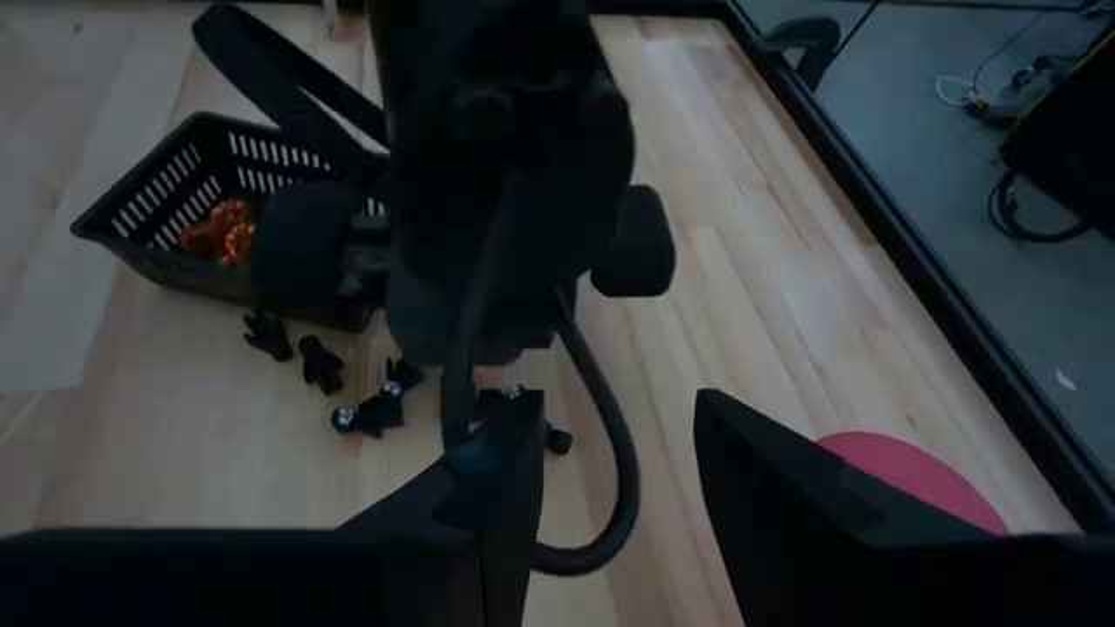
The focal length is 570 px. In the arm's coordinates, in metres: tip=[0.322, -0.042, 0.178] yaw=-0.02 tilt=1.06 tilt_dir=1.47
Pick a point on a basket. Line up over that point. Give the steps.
Basket: pixel (227, 157)
Going straight down, the gripper lands at: (531, 621)
Offset right in the image ≈ -0.202 m
Offset up in the image ≈ 0.240 m
Image right, in the arm's axes = (cos(yaw), sin(yaw)) = (cos(-0.02), sin(-0.02)) = (1.000, -0.020)
Image up, in the arm's axes = (-sin(yaw), cos(yaw)) = (0.020, 1.000)
Move = offset right × image right + offset up × image up = -0.202 × (1.000, -0.020) + 0.240 × (0.020, 1.000) = (-0.197, 0.244) m
New position = tip + move = (0.322, -0.042) + (-0.197, 0.244) = (0.125, 0.202) m
Length of the move = √((-0.197)² + 0.244²) = 0.314 m
Lined up to begin with (within 0.02 m)? 0.314 ≥ 0.02, so no
